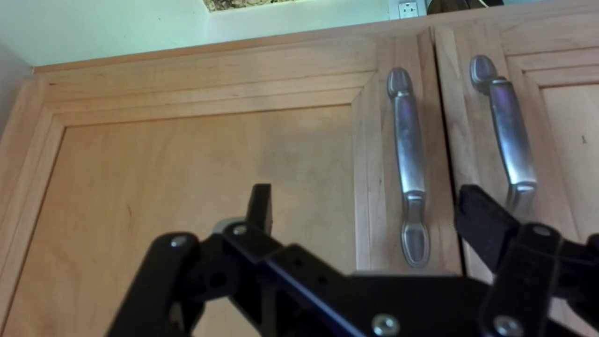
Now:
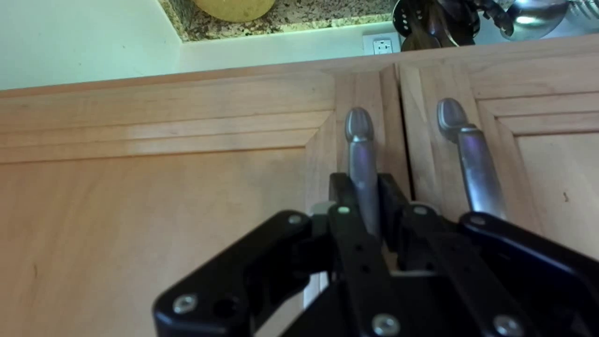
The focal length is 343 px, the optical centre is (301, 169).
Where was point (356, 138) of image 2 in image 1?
[400, 93]
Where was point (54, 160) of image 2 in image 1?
[132, 121]
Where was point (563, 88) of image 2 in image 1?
[587, 43]
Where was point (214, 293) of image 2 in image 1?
on the gripper
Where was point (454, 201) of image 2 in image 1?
[484, 143]
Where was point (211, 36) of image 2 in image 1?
[237, 4]
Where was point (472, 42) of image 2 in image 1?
[501, 2]
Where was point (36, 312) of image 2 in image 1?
[136, 243]
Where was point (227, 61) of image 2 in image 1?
[253, 29]
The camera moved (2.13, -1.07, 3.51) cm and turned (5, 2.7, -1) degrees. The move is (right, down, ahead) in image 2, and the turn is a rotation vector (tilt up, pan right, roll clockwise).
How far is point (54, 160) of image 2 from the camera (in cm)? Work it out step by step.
In image 1: (132, 121)
Lens distortion: small
With the camera's turn undone = (132, 121) rotated by (-5, -2.7, 1) degrees = (114, 147)
Shift in x = 114 - 54 = 60 px
Pixels from centre = 114 - 301 = -187 px
Depth = (focal length · move right - pixels from centre · move ahead) / shift = (343 · 2.13 - (-187) · 3.51) / 60 = (730.59 - (-656.37)) / 60 = 1386.96 / 60 = 23.1 cm
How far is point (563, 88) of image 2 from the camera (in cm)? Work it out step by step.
In image 1: (587, 43)
Lens distortion: small
With the camera's turn undone = (587, 43) rotated by (-5, -2.7, 1) degrees = (555, 84)
Shift in x = 555 - 563 = -8 px, too small to triangulate
Depth by eye ≈ 19.2 cm
